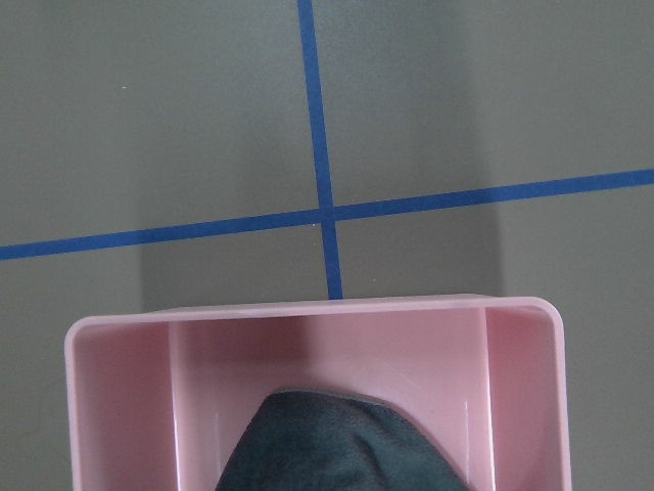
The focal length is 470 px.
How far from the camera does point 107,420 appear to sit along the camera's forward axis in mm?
268

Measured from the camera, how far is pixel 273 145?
33.7 centimetres

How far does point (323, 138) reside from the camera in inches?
13.15

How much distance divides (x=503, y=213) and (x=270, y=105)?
0.588ft

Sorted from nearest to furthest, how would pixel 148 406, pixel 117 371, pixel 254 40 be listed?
pixel 117 371 < pixel 148 406 < pixel 254 40

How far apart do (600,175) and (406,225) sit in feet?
0.439

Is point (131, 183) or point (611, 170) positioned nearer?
point (611, 170)

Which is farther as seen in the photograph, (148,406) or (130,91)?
(130,91)

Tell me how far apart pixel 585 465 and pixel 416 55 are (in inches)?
11.99

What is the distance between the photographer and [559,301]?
32.2cm

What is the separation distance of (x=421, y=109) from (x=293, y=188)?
104 millimetres

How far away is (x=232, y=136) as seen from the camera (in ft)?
1.114

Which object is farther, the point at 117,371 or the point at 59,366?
the point at 59,366

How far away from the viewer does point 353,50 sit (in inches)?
13.03

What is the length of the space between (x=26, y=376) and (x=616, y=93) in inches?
18.50

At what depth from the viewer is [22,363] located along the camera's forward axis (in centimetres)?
35.6

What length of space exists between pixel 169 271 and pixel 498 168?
244 millimetres

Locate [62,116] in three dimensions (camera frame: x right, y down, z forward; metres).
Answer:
(-0.197, -0.095, 0.350)

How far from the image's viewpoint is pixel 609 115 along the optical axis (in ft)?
1.041

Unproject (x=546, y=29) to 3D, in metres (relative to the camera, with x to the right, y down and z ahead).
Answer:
(0.148, -0.146, 0.320)

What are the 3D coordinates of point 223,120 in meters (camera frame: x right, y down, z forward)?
(-0.075, -0.089, 0.340)

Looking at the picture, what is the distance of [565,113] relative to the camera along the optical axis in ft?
1.048

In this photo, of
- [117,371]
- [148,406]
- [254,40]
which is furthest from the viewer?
[254,40]
